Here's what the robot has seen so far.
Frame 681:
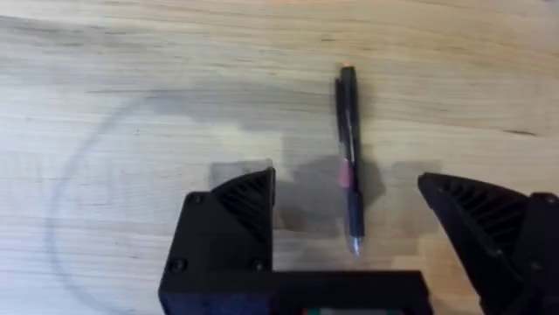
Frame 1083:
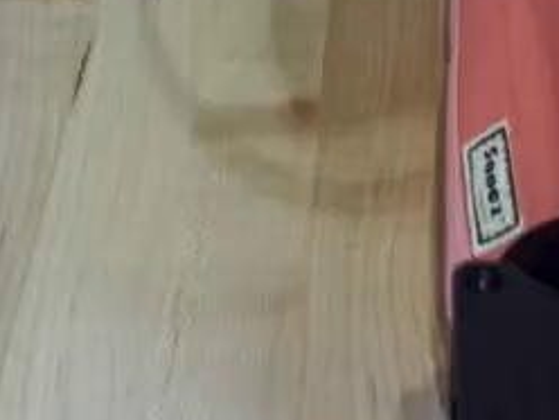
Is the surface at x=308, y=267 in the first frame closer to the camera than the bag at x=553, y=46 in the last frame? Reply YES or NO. NO
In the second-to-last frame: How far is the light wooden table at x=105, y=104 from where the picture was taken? about 231 mm
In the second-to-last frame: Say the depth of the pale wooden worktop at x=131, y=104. about 233 mm
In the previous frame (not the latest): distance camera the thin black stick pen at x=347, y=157 about 244 mm
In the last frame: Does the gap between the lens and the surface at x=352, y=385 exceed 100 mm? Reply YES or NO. YES
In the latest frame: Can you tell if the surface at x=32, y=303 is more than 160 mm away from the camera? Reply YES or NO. YES
